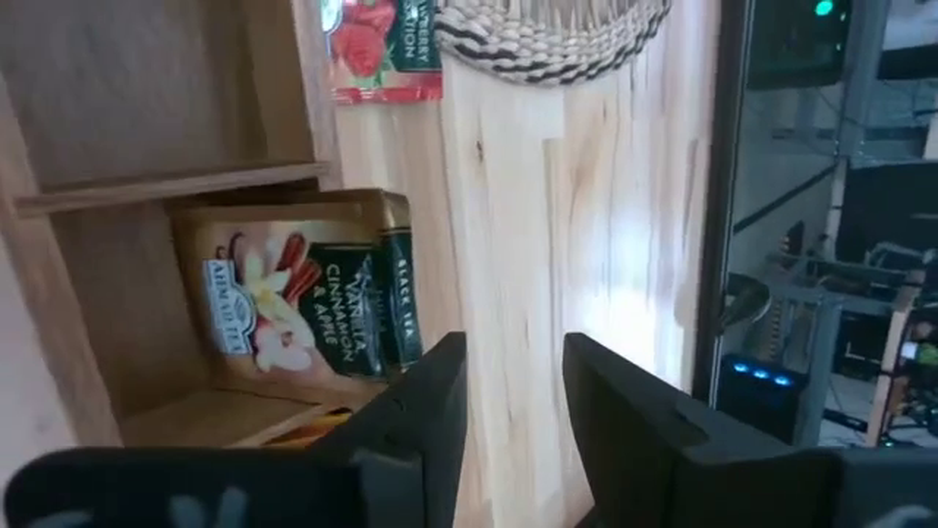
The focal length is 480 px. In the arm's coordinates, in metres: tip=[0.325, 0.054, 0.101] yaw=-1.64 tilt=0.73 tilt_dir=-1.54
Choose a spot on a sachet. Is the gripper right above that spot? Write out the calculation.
Sachet: at (299, 302)
Spot straight below the gripper: (416, 299)
Offset right in the image: about -0.024 m
Offset up in the image: about -0.003 m
Image right, in the arm's axes = (cos(yaw), sin(yaw)) = (cos(-1.64), sin(-1.64)) = (-0.069, -0.998)
Image up, in the arm's axes = (-sin(yaw), cos(yaw)) = (0.998, -0.069)
Move = offset right * image right + offset up * image up = -0.024 * (-0.069, -0.998) + (-0.003) * (0.998, -0.069) = (-0.001, 0.024) m
Target = tip + move = (0.325, 0.054) + (-0.001, 0.024) = (0.324, 0.078) m
Length of the move = sqrt((-0.001)^2 + 0.024^2) = 0.024 m
Lined up (within 0.02 m)? 0.024 >= 0.02, so no
